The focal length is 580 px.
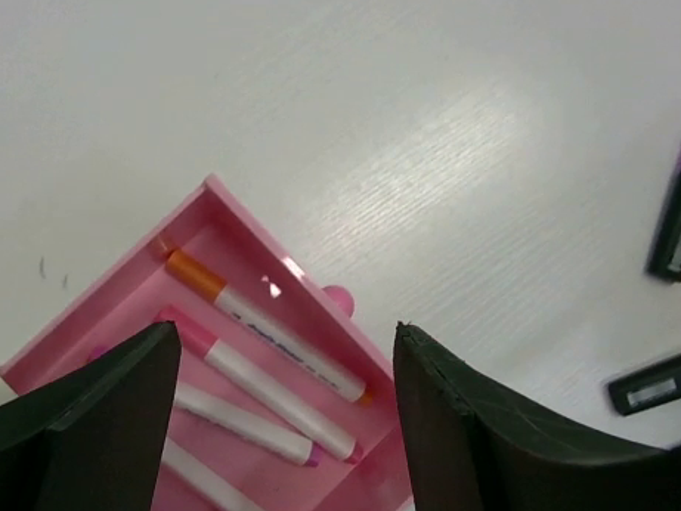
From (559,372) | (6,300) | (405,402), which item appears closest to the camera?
(405,402)

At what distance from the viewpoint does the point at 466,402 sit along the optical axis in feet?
0.303

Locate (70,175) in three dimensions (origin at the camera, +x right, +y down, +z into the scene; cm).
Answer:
(-17.3, -5.2, 36.1)

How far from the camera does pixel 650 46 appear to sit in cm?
41.8

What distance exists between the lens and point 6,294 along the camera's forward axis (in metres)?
0.351

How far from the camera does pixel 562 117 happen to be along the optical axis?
1.334 feet

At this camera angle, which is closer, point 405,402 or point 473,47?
point 405,402

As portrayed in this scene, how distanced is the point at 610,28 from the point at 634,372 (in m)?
0.238

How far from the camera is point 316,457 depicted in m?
0.284

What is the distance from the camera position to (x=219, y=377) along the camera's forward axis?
0.280 metres

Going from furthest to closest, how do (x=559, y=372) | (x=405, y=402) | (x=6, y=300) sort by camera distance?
(x=559, y=372) → (x=6, y=300) → (x=405, y=402)

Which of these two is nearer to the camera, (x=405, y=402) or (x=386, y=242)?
(x=405, y=402)

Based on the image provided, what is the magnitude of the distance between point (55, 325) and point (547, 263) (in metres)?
0.311

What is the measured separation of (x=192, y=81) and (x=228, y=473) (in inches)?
9.60

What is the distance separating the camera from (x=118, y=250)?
362 millimetres

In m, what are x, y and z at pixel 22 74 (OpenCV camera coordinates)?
(-0.204, -0.117, 0.360)

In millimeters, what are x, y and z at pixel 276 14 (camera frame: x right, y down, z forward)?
(-43, -161, 385)

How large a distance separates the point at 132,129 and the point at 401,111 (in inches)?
6.97

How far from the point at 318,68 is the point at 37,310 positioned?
0.240m

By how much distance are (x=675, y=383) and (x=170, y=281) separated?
332 millimetres

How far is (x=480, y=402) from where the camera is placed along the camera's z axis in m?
0.092

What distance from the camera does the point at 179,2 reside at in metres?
0.376
